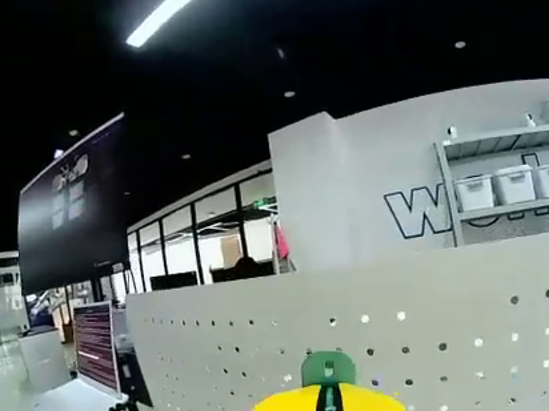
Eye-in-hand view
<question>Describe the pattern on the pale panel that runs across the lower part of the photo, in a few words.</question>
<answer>Rows of small, evenly spaced holes</answer>
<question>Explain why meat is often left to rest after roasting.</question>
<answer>Resting lets the juices settle back through the meat, so less runs out when it is cut.</answer>
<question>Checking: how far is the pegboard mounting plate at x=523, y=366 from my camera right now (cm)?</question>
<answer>10.6 centimeters</answer>
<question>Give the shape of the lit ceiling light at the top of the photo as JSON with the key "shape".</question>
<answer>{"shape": "long narrow strip"}</answer>
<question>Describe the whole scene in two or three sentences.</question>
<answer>This is a tilted view of an indoor workspace with a black ceiling and pale walls. A large dark screen hangs on the left, and a shelf with white bins stands against the wall on the right. A perforated panel crosses the foreground, with a green and yellow object at the bottom edge.</answer>
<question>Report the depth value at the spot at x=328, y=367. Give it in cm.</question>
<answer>10.9 centimeters</answer>
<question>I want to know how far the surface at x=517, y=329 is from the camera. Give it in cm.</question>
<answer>11.4 centimeters</answer>
